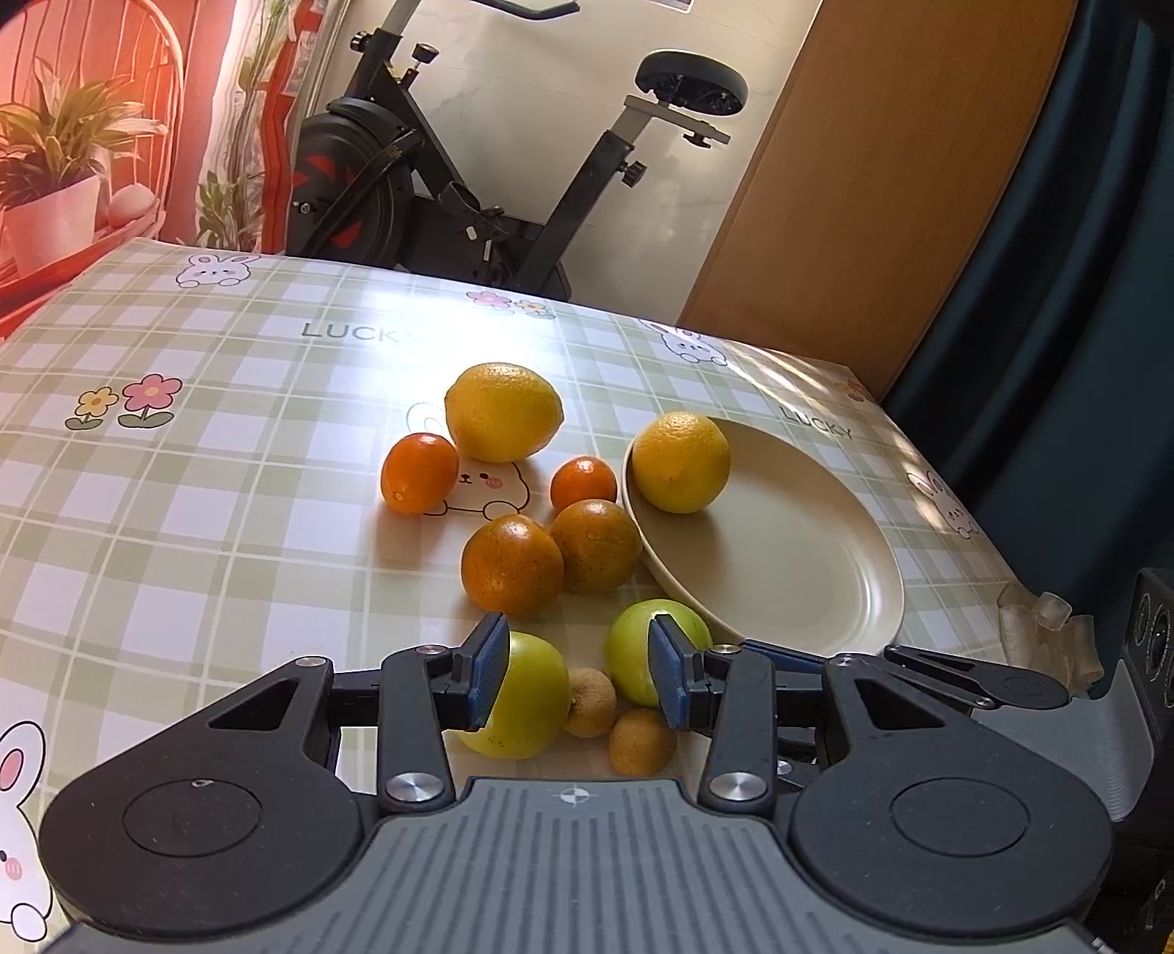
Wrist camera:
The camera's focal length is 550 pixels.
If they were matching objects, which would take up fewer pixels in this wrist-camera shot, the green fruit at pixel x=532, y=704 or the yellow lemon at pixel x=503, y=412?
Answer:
the yellow lemon
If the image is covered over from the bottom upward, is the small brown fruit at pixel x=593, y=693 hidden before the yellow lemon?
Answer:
yes
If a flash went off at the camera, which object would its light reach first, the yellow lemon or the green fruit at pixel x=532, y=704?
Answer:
the green fruit
